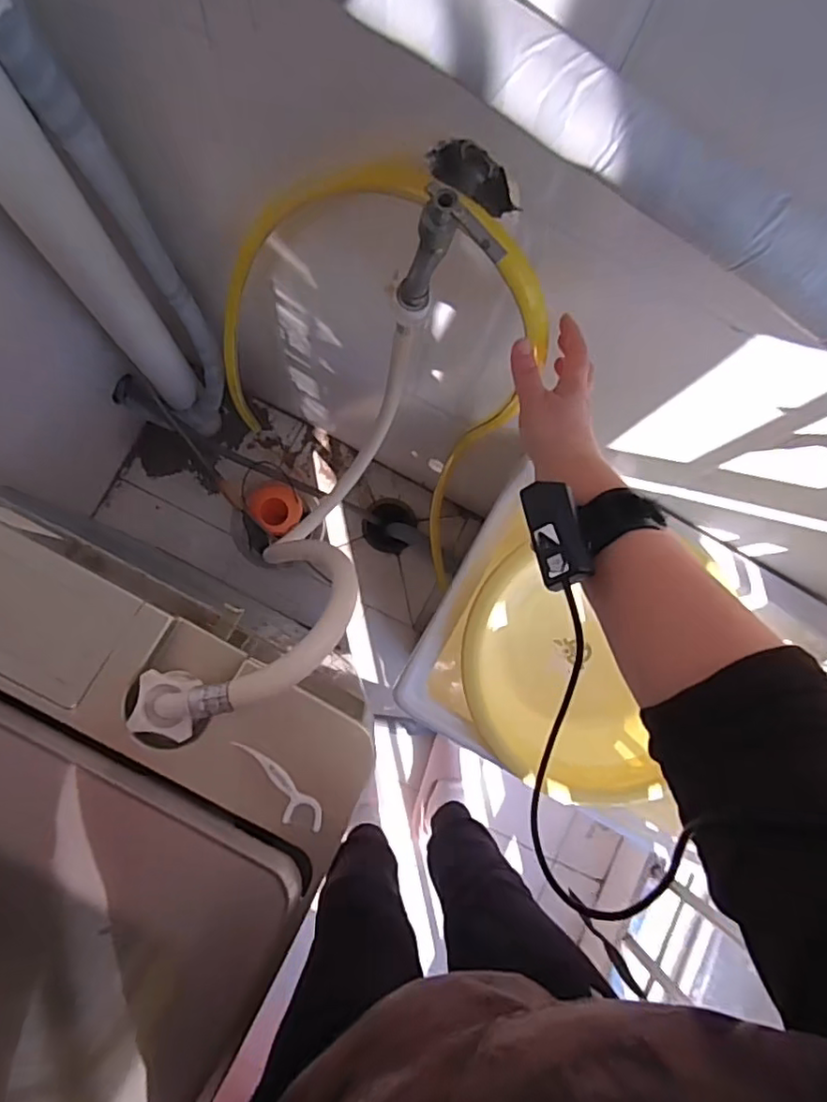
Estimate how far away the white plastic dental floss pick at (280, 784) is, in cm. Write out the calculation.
Edges: (232, 742), (321, 827)
True size ≈ 7.6 cm
Size in pixels = √((321 − 232)² + (827 − 742)²) = 123 px
Focal length ≈ 610 px
Distance = focal length × true size ÷ size in pixels = 610 × 7.6 ÷ 123 = 37.7 cm
